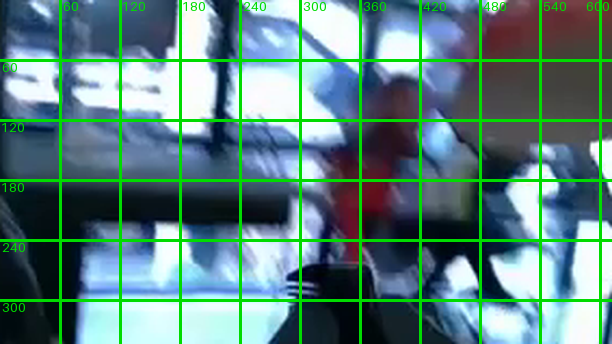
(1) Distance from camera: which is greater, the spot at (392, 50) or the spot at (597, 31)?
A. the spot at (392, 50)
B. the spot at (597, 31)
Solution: A.
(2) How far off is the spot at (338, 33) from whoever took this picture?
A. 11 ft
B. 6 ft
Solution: A.
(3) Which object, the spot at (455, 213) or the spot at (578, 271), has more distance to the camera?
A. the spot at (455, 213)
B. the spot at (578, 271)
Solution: B.
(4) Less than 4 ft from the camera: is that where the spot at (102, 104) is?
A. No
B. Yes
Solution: A.
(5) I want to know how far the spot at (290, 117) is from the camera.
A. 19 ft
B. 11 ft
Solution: B.
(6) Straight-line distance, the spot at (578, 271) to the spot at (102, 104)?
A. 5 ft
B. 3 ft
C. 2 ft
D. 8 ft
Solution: D.
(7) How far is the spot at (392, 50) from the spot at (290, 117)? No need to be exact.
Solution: 2 ft
